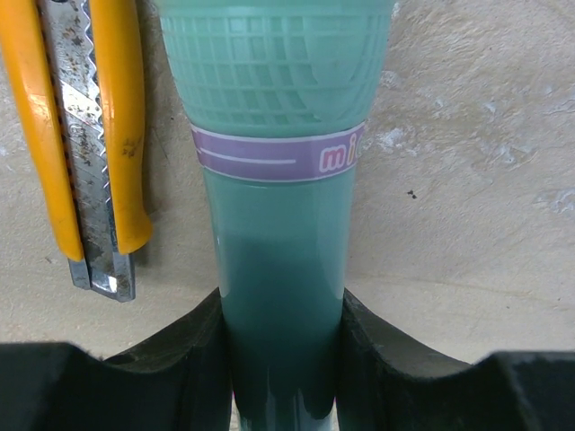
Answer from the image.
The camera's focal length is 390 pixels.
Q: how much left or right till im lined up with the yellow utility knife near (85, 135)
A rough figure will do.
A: 0.05 metres left
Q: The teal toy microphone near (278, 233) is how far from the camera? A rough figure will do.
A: 0.09 metres
